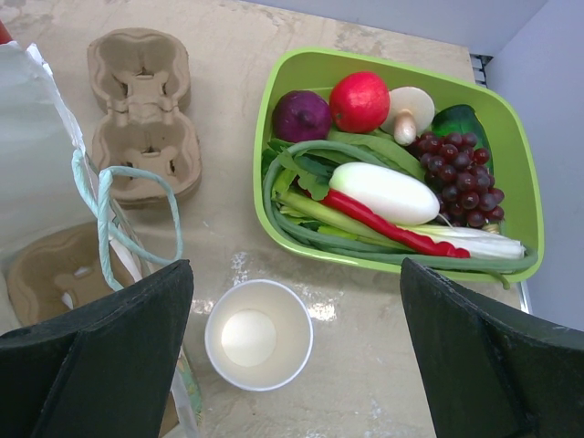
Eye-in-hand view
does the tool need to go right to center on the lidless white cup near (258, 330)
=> No.
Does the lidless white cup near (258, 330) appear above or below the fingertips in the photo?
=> In the photo, the lidless white cup near (258, 330) is below the fingertips.
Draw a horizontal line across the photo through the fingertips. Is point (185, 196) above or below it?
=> Point (185, 196) appears above the fingertips in the photo.
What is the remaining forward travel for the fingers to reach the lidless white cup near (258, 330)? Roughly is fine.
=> It's 8 cm.
